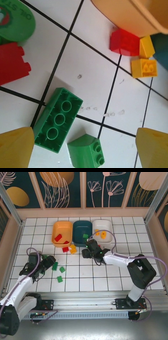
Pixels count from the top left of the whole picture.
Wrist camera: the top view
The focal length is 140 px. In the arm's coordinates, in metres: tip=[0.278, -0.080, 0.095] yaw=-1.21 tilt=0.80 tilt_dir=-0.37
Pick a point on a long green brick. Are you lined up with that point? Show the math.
Long green brick: at (58, 119)
Where the gripper would land if lowered vertically: (47, 119)
Offset right in the picture ≈ 0.014 m
Offset up in the picture ≈ -0.001 m
Picture right, in the arm's axes = (cos(yaw), sin(yaw)) = (cos(-1.21), sin(-1.21)) = (0.353, -0.936)
Picture up, in the arm's axes = (-sin(yaw), cos(yaw)) = (0.936, 0.353)
Move = offset right × picture right + offset up × picture up = 0.014 × (0.353, -0.936) + (-0.001) × (0.936, 0.353) = (0.004, -0.013) m
New position = tip + move = (0.278, -0.080) + (0.004, -0.013) = (0.282, -0.093) m
Length of the move = √(0.004² + (-0.013)²) = 0.014 m
Lined up (within 0.02 m)? 0.014 < 0.02, so yes
